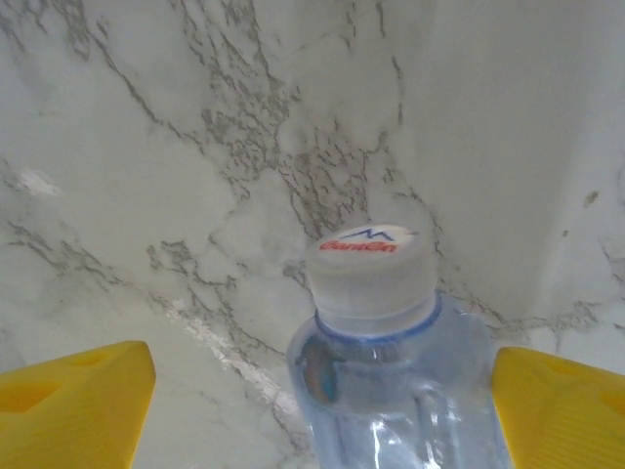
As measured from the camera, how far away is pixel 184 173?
107mm

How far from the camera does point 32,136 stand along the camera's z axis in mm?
96

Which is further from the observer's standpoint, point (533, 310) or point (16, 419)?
point (533, 310)

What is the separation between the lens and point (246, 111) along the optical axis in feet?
0.350

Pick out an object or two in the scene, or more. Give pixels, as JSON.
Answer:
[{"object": "clear plastic bottle", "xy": [391, 381]}]

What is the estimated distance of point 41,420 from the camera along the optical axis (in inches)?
2.40

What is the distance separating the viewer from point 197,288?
117mm

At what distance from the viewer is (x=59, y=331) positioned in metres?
0.111

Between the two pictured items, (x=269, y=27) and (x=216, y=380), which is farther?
(x=216, y=380)

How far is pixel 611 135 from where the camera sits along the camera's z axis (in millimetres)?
139

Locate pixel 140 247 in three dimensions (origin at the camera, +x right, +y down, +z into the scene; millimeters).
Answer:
(-49, 4, 110)

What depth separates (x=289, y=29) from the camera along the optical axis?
0.104 m

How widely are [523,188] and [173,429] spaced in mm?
149

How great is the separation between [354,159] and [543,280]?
94 mm

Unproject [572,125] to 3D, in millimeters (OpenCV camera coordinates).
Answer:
(93, -38, 134)

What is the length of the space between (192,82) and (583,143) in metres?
0.135

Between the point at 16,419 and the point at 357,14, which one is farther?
the point at 357,14

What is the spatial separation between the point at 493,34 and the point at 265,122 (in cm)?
7.7
